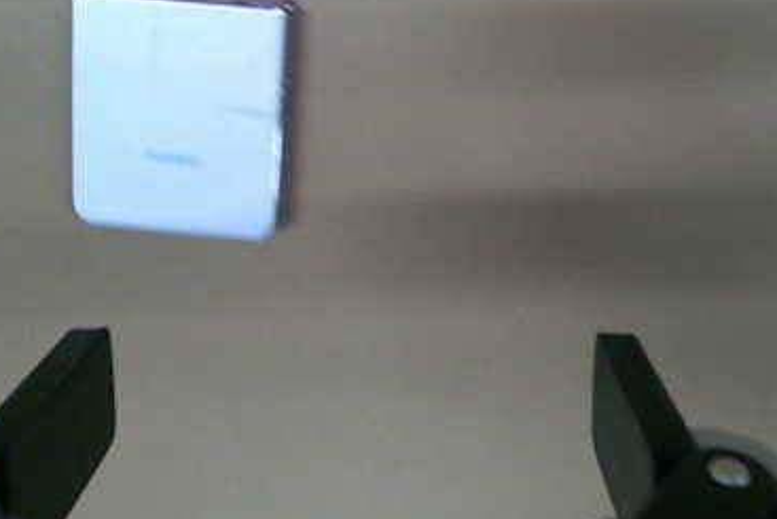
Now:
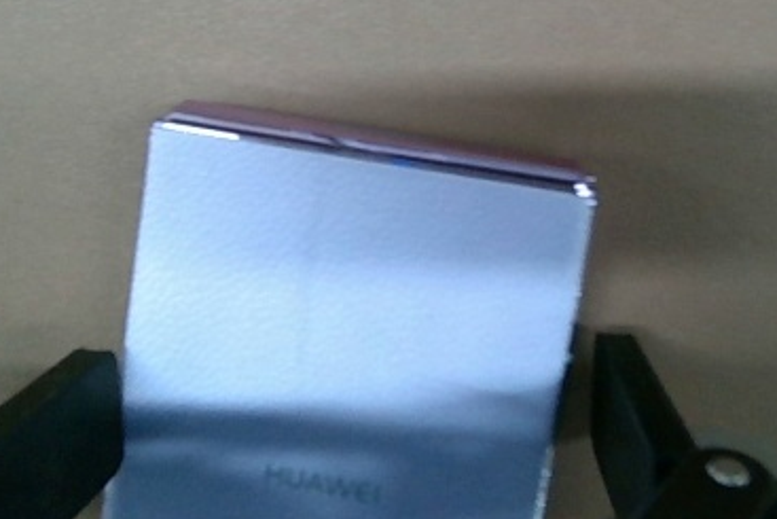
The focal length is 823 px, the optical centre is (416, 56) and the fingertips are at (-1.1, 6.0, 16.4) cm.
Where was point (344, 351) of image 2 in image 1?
[175, 96]
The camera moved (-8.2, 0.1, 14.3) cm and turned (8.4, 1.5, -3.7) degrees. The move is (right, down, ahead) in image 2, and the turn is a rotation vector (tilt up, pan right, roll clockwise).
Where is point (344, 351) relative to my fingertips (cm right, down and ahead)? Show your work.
Same point in image 1: (175, 96)
Lens distortion: small
Without the rotation = (175, 96) rotated by (-8.4, -1.5, 3.7) degrees = (141, 203)
Shift in x = 141 - 344 = -203 px
Pixels from centre = 141 - 416 = -275 px
Depth = (focal length * move right - pixels from centre * move ahead) / shift = (823 * (-8.2) - (-275) * 14.3) / (-203) = (-6748.6 - (-3932.5)) / (-203) = -2816.1 / (-203) = 13.9 cm
Right of the camera = (x - centre x) * depth / focal length = (344 - 416) * 13.9 / 823 = -1.2 cm
Down from the camera = (y - centre y) * depth / focal length = (351 - 56) * 13.9 / 823 = 5.0 cm
From the fingertips = (right, down, depth) - fingertips = (-1.2, 5.0, 13.9) - (-1.1, 6.0, 16.4) = (-0.1, -1.0, -2.5) cm
Between the fingers? maybe
